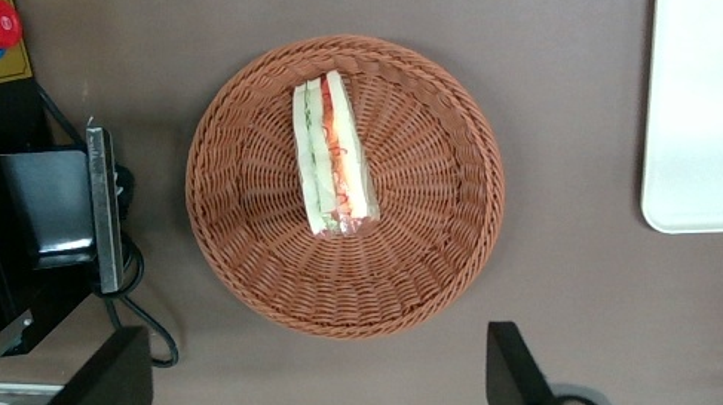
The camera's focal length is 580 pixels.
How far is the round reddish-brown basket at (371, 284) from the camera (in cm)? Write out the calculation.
Actual span ≈ 29.1 cm
Edges: (186, 186), (504, 186)
Span in the image = 504 − 186 = 318 px
Distance = focal length × actual span / span in the image = 580 × 29.1 / 318 = 53.1 cm
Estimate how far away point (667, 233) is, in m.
0.59
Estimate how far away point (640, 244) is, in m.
0.60
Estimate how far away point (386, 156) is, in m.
0.56
